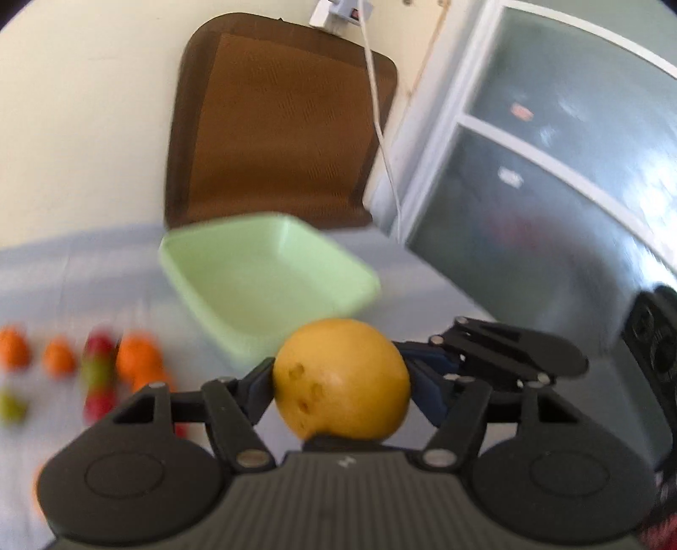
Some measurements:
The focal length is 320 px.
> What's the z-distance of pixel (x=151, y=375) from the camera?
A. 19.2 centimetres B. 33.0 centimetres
A
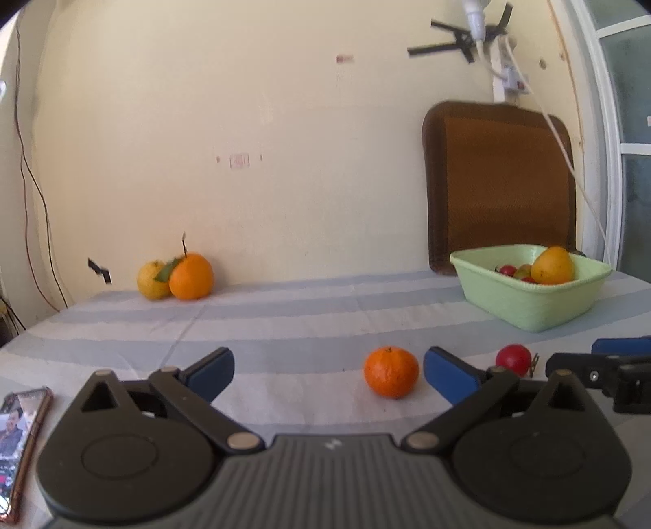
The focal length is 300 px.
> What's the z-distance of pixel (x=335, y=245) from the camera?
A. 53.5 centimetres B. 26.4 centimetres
A
